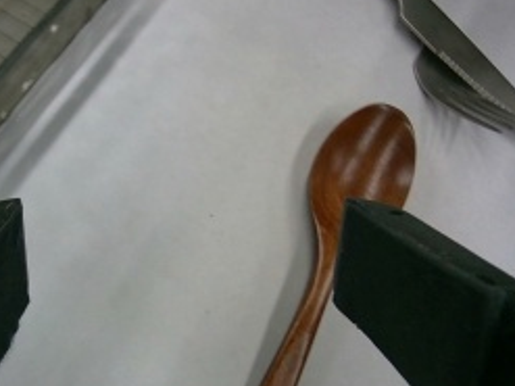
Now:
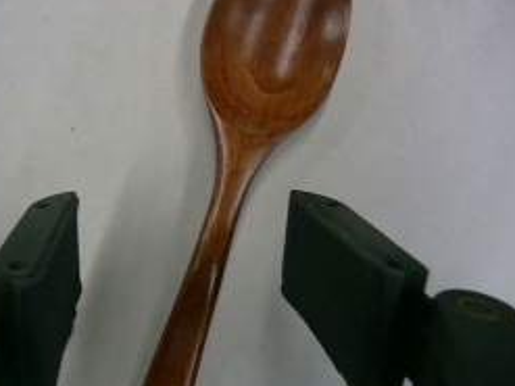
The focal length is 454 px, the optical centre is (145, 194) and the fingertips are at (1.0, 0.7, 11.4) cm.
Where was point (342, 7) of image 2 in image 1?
[409, 165]
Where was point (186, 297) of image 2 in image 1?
[286, 349]
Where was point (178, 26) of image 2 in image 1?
[290, 156]
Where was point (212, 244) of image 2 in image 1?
[308, 313]
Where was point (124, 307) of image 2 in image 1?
[235, 352]
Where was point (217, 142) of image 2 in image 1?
[316, 242]
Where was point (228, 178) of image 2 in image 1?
[322, 269]
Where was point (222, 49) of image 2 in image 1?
[323, 178]
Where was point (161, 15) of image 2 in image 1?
[279, 147]
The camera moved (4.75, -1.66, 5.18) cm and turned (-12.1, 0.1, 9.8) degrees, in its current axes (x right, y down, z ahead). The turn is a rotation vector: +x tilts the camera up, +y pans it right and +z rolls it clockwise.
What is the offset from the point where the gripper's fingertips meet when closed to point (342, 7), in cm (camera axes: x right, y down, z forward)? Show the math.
Same point in image 1: (409, 165)
Lens distortion: small
Corrected for the turn = (409, 165) rotated by (12.1, -0.1, -9.8) degrees = (403, 19)
Disparity in x = 403 - 342 = 61 px
Pixels from centre = 403 - 145 = 258 px
Depth = (focal length * move right - pixels from centre * move ahead) / disparity = (454 * 4.75 - 258 * 5.18) / 61 = (2156.5 - 1336.44) / 61 = 820.06 / 61 = 13.4 cm
Right of the camera = (x - centre x) * depth / focal length = (342 - 145) * 13.4 / 454 = 5.8 cm
Down from the camera = (y - centre y) * depth / focal length = (7 - 194) * 13.4 / 454 = -5.5 cm
Offset = (right, down, depth) - fingertips = (5.8, -5.5, 13.4) - (1.0, 0.7, 11.4) = (4.8, -6.2, 2.0) cm
Between the fingers? no
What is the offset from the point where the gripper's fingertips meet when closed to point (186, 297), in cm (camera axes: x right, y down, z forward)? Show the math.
Same point in image 1: (286, 349)
Lens distortion: small
Corrected for the turn = (286, 349) rotated by (12.1, -0.1, -9.8) degrees = (295, 224)
Disparity in x = 295 - 186 = 109 px
Pixels from centre = 295 - 145 = 150 px
Depth = (focal length * move right - pixels from centre * move ahead) / disparity = (454 * 4.75 - 150 * 5.18) / 109 = (2156.5 - 777) / 109 = 1379.5 / 109 = 12.7 cm
Right of the camera = (x - centre x) * depth / focal length = (186 - 145) * 12.7 / 454 = 1.1 cm
Down from the camera = (y - centre y) * depth / focal length = (297 - 194) * 12.7 / 454 = 2.9 cm
Offset = (right, down, depth) - fingertips = (1.1, 2.9, 12.7) - (1.0, 0.7, 11.4) = (0.1, 2.2, 1.3) cm
Between the fingers? no
